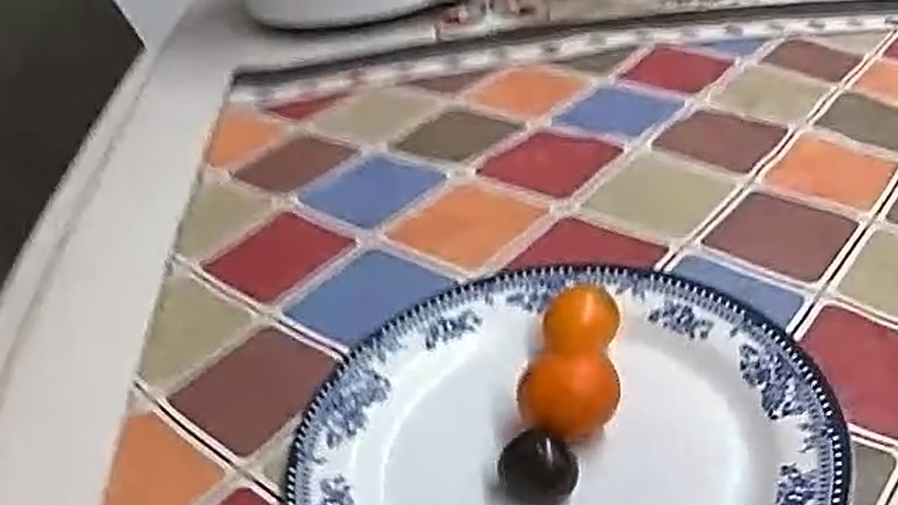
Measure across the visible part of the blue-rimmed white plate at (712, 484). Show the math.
True size: about 21.4 cm
Edge pixels: (283, 487), (848, 487)
Size in the image = 848 - 283 = 565 px
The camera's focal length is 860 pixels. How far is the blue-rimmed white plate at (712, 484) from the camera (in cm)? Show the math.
Depth = focal length * true size / size in the image = 860 * 21.4 / 565 = 32.6 cm
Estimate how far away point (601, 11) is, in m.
0.708
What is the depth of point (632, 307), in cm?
38.9
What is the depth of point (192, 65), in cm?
71.7
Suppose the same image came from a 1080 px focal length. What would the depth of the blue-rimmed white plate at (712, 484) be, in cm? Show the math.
Depth = focal length * true size / size in the image = 1080 * 21.4 / 565 = 40.9 cm
